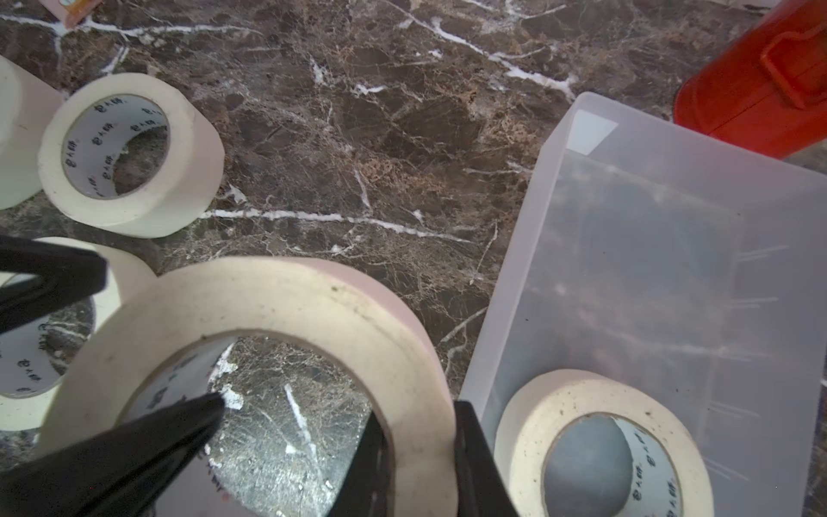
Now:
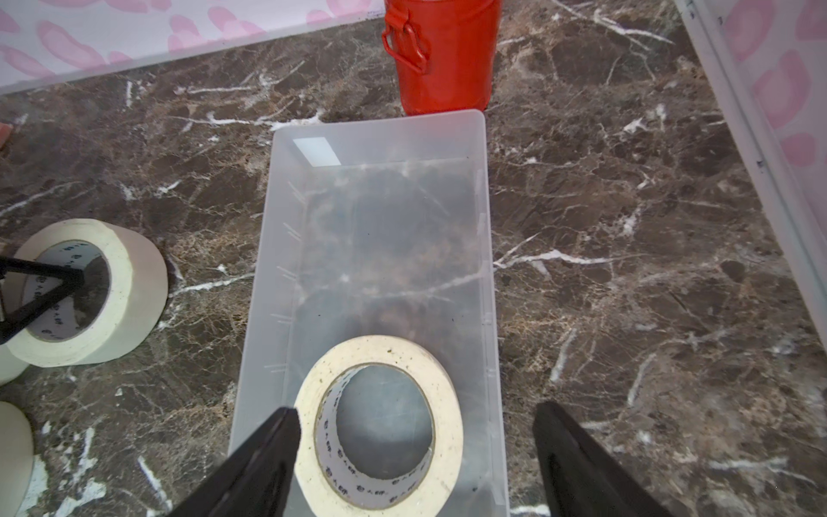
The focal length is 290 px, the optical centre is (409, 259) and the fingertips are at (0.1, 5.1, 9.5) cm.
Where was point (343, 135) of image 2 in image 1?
[636, 129]
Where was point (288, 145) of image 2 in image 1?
[573, 115]
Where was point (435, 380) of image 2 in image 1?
[694, 467]
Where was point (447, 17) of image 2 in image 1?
out of view
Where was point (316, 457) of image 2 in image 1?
[540, 492]
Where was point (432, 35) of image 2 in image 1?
out of view
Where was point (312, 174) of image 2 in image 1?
[562, 155]
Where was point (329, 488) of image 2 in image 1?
out of view
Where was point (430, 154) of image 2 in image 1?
[697, 191]
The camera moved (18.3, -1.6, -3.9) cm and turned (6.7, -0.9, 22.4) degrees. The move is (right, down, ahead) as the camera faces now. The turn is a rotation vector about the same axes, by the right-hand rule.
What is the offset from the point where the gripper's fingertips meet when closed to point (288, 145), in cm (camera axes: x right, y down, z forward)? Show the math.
In image 1: (573, 115)
Lens distortion: small
Without the rotation = (573, 115) rotated by (-6.7, 0.9, -22.4) degrees = (511, 105)
Shift in x = 511 - 288 = 223 px
Pixels from centre = 511 - 409 = 102 px
Depth = (focal length * move right - pixels from centre * move ahead) / shift = (290 * 18.3 - 102 * (-3.9)) / 223 = (5307 - (-397.8)) / 223 = 5704.8 / 223 = 25.6 cm
Right of the camera ≈ -10.7 cm
Down from the camera ≈ -9.4 cm
From the fingertips = (right, down, depth) - fingertips = (-10.7, -9.4, 25.6) - (0.1, 5.1, 9.5) = (-10.8, -14.5, 16.1) cm
If I closed now, would that point be between the fingertips? no
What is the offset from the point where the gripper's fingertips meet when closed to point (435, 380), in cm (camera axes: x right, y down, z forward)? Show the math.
In image 1: (694, 467)
Lens distortion: small
Without the rotation = (694, 467) rotated by (-6.7, 0.9, -22.4) degrees = (795, 384)
Shift in x = 795 - 435 = 360 px
Pixels from centre = 795 - 409 = 386 px
Depth = (focal length * move right - pixels from centre * move ahead) / shift = (290 * 18.3 - 386 * (-3.9)) / 360 = (5307 - (-1505.4)) / 360 = 6812.4 / 360 = 18.9 cm
Right of the camera ≈ 1.6 cm
Down from the camera ≈ 7.3 cm
From the fingertips = (right, down, depth) - fingertips = (1.6, 7.3, 18.9) - (0.1, 5.1, 9.5) = (1.5, 2.2, 9.4) cm
If I closed now, would that point be between the fingertips? no
